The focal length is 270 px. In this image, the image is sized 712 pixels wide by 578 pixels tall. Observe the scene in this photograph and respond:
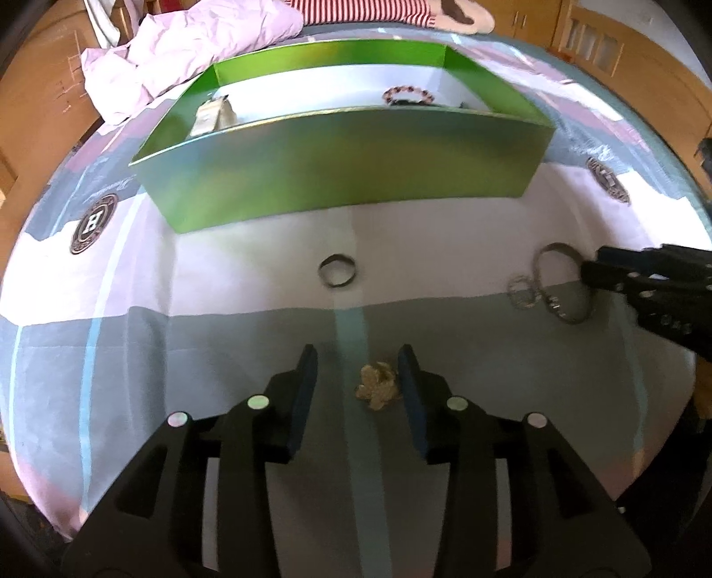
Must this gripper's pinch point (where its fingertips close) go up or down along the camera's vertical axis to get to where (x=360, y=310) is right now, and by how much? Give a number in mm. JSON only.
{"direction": "up", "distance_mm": 20}

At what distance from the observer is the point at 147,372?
118mm

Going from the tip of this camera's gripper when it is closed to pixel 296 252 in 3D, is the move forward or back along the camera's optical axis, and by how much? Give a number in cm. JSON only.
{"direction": "forward", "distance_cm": 3.0}

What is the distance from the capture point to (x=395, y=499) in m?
0.096

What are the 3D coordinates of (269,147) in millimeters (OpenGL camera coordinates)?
(-46, 71, -127)

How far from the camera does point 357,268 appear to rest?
0.155 m

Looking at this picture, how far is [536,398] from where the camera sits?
116 mm

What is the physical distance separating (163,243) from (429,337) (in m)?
0.190

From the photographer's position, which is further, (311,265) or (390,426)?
(311,265)

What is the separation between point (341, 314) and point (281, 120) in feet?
0.342

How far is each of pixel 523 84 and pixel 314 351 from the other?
0.579 m

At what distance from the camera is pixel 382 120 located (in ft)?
0.401

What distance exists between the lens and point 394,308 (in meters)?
0.144

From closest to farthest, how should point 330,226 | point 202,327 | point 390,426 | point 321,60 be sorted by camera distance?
point 390,426 → point 202,327 → point 330,226 → point 321,60

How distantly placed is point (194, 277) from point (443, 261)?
15.5 cm

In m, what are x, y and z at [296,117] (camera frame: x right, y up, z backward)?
(-0.029, 0.080, -0.114)

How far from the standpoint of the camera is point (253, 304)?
14.5 centimetres

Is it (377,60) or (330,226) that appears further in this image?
(377,60)

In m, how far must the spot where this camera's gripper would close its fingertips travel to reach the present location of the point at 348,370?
0.009

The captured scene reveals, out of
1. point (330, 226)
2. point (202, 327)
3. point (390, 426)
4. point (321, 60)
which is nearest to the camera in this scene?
point (390, 426)

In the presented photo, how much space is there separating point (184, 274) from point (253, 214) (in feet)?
0.204

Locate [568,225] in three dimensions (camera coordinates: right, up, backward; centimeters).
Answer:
(17.9, 4.8, -17.5)

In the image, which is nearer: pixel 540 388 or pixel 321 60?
pixel 540 388

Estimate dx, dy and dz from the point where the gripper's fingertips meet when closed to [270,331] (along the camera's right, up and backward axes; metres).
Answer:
(-0.044, 0.009, -0.007)

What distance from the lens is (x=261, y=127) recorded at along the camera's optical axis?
0.115 meters

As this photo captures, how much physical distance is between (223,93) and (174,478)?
343mm

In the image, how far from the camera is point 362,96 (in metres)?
0.262
